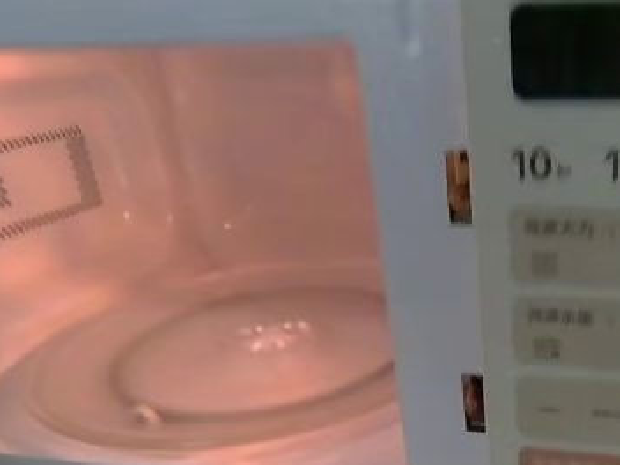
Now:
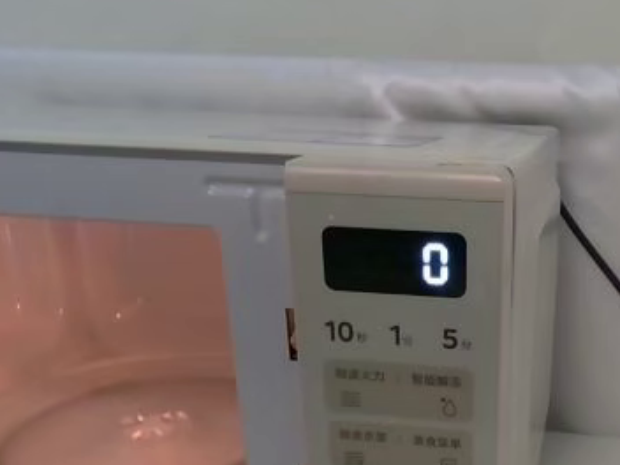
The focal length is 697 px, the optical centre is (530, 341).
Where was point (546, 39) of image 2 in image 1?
out of view
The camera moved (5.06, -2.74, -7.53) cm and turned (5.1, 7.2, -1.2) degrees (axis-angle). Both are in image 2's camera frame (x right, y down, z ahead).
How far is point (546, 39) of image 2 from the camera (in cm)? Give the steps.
In image 1: out of view, so can't triangulate
Estimated depth ≈ 60.3 cm
